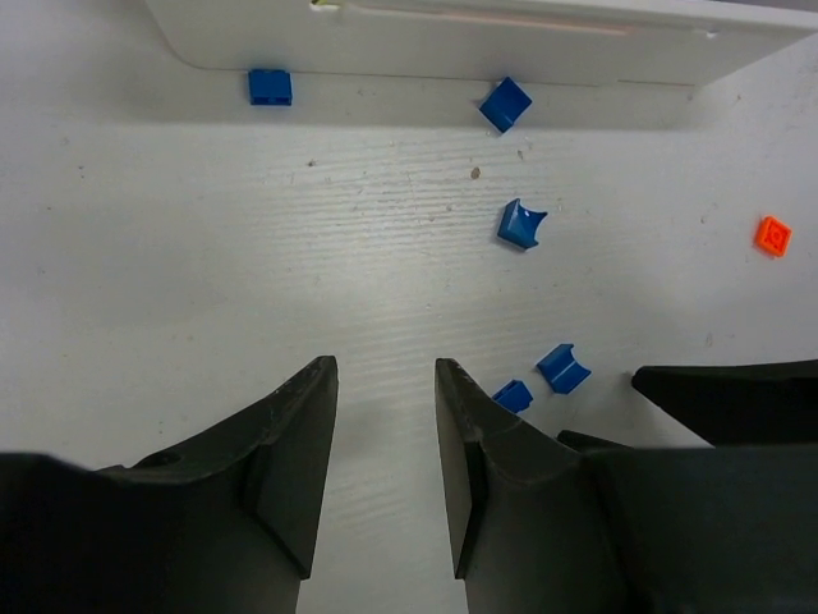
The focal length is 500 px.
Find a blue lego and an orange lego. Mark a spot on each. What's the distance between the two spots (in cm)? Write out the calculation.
Blue lego: pixel (506, 102), depth ≈ 22.0 cm
Orange lego: pixel (773, 233), depth ≈ 25.9 cm
Gap across the image ≈ 15.6 cm
Depth gap = 25.9 - 22.0 = 3.9 cm
Total distance = √(gap across the image² + depth gap²) = √(15.6² + 3.9²) = 16.1 cm
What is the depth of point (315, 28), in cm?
16.7
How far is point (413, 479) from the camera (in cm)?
20.2
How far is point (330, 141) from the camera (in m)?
0.202
